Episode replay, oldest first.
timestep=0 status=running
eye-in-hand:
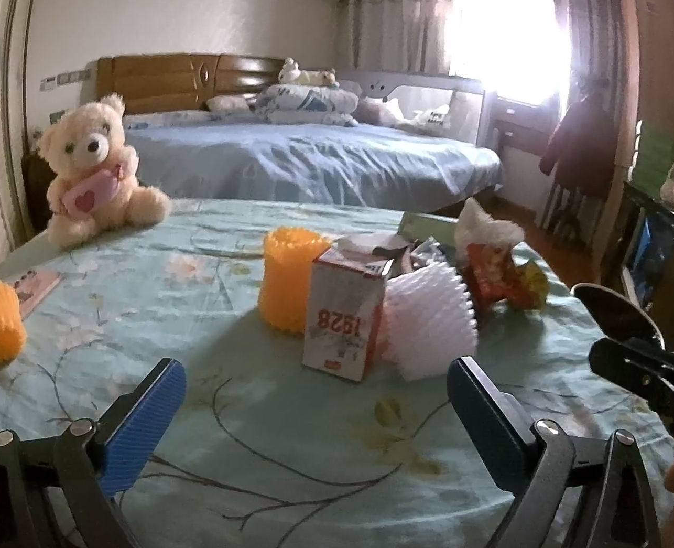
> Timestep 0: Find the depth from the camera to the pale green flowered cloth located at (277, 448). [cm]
17.2 centimeters.
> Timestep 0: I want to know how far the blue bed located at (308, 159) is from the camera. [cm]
68.9 centimeters.
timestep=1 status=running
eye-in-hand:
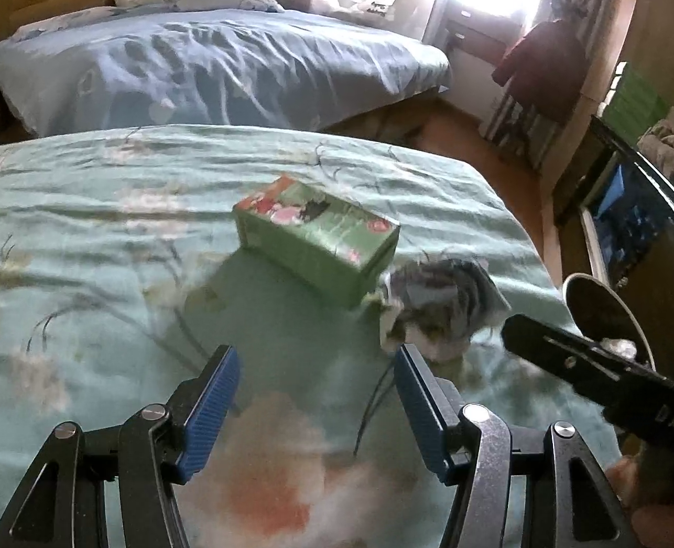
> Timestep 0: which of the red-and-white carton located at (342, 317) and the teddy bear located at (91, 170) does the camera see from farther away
The teddy bear.
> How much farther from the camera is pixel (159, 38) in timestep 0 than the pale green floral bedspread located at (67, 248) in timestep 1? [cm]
158.0 centimeters.
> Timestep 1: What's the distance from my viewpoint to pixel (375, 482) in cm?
12.4 centimeters.
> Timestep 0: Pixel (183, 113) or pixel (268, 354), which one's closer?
Pixel (268, 354).
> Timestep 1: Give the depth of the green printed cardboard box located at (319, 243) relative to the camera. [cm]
16.2 centimeters.
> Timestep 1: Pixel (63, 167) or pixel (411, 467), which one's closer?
Pixel (411, 467).
